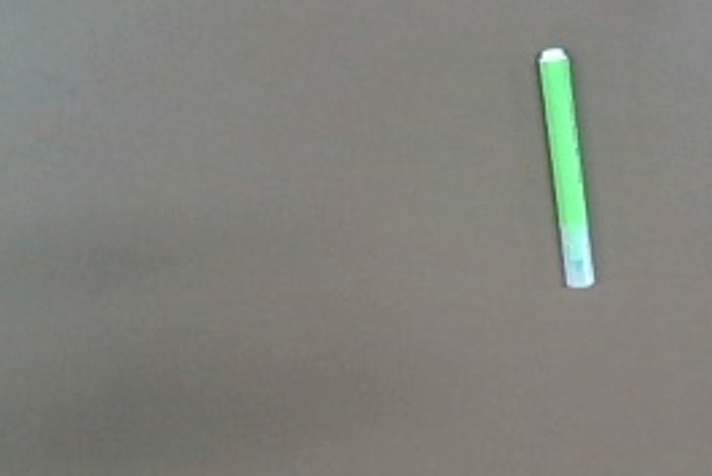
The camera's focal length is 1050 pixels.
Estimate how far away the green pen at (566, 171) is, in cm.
58.9
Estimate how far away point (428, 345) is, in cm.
59.5
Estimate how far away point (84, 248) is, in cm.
58.6
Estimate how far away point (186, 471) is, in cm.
60.3
